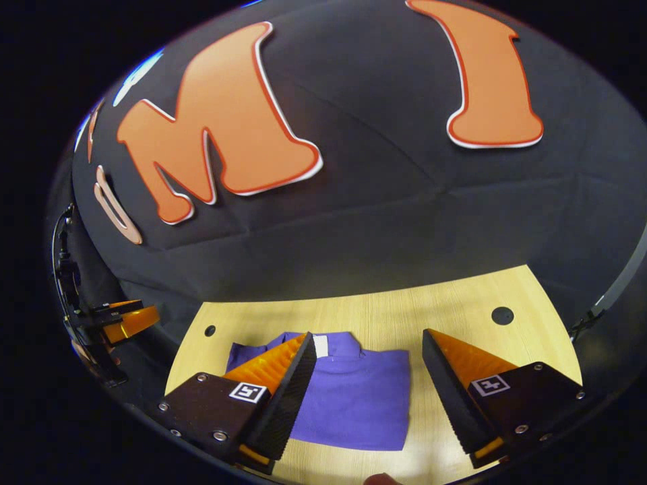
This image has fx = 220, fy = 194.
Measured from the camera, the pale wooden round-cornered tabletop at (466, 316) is 37 cm away.
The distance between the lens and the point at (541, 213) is 24 cm.
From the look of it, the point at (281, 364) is 10 cm from the camera.
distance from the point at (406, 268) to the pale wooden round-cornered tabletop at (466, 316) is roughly 19 cm
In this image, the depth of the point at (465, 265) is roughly 40 cm.
